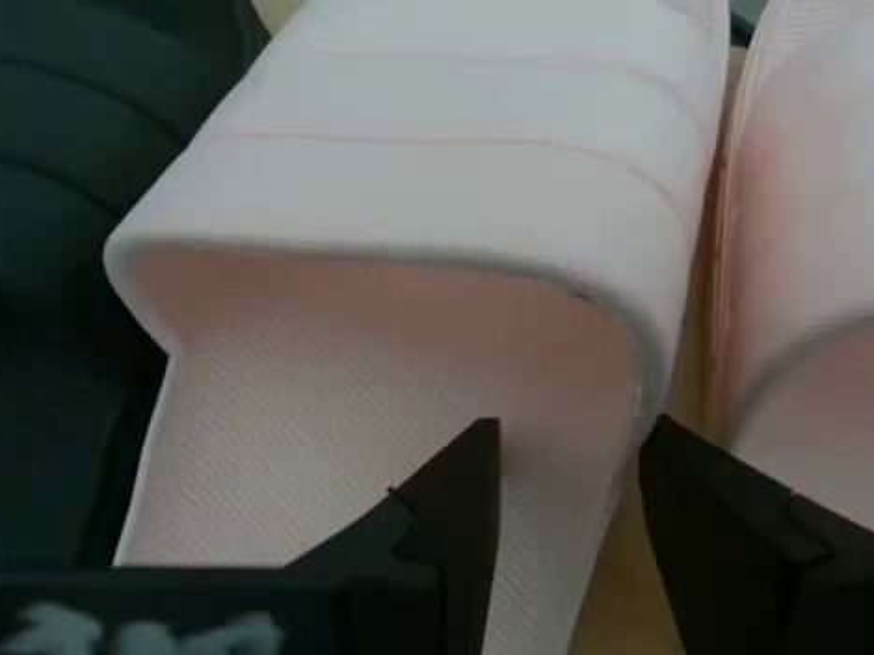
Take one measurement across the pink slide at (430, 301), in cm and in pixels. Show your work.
Real span ~ 8.8 cm
Edges: (110, 241), (676, 348)
Span in pixels = sqrt((676 - 110)**2 + (348 - 241)**2) = 576 px
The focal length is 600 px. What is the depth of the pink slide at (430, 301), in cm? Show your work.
Depth = focal length * real span / span in pixels = 600 * 8.8 / 576 = 9.2 cm
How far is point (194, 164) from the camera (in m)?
0.10
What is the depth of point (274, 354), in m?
0.12
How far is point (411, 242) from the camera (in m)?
0.09
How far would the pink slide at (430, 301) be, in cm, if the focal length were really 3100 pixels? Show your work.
Depth = focal length * real span / span in pixels = 3100 * 8.8 / 576 = 47.4 cm
